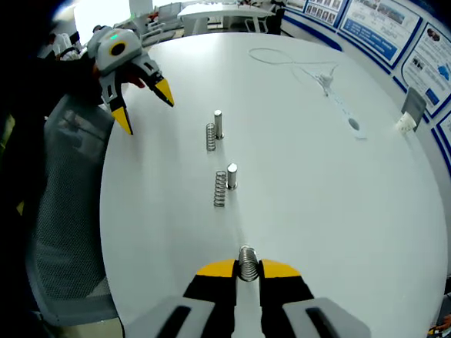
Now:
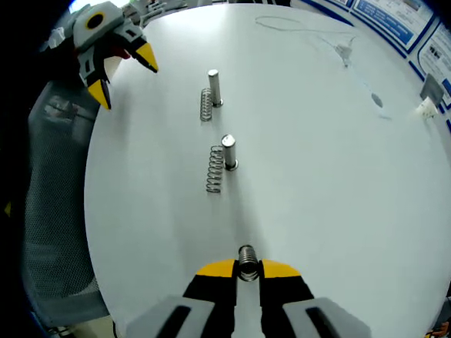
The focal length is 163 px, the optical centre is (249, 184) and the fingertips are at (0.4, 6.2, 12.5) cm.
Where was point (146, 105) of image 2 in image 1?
[155, 129]
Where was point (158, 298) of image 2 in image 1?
[158, 299]
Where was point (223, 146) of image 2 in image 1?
[227, 172]
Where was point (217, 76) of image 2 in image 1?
[221, 115]
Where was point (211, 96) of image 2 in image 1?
[214, 130]
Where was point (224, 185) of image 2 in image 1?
[227, 202]
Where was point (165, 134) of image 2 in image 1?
[177, 159]
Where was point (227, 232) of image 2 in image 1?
[230, 238]
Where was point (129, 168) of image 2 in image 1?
[145, 185]
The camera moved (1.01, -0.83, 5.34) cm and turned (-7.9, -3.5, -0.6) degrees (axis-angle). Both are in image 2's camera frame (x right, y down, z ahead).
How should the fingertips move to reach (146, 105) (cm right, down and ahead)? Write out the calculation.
Match in image 1: (155, 129)
Lens distortion: too large to triangulate
Depth by eye ≈ 19.7 cm
Right of the camera ≈ -16.2 cm
Down from the camera ≈ -12.4 cm
Offset = (right, down, depth) − fingertips = (-16.2, -12.4, 19.7) − (0.4, 6.2, 12.5) = (-16.6, -18.6, 7.2) cm
Between the fingers? no
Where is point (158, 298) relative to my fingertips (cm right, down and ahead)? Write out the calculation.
Match in image 1: (158, 299)
Lens distortion: too large to triangulate
Depth by eye ≈ 13.8 cm
Right of the camera ≈ -11.1 cm
Down from the camera ≈ 13.9 cm
Offset = (right, down, depth) − fingertips = (-11.1, 13.9, 13.8) − (0.4, 6.2, 12.5) = (-11.5, 7.7, 1.3) cm
Between the fingers? no
